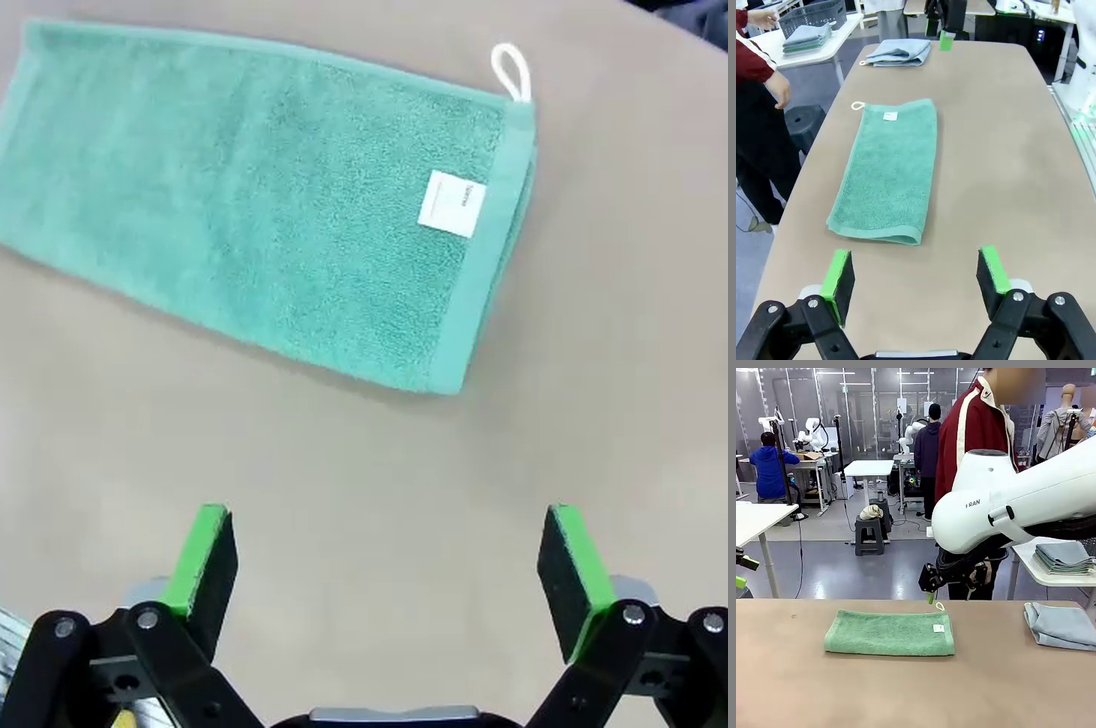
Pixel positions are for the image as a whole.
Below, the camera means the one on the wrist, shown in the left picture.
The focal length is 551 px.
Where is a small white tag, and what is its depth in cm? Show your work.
Position in the image: (451, 206)
Opposite edges: (425, 196), (479, 212)
Size in pixels = √((479 − 425)² + (212 − 196)²) = 56 px
True size ≈ 3.2 cm
Depth = focal length × true size ÷ size in pixels = 551 × 3.2 ÷ 56 = 31.5 cm
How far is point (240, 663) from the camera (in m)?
0.37
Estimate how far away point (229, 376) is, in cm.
33.0
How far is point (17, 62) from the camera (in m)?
0.30
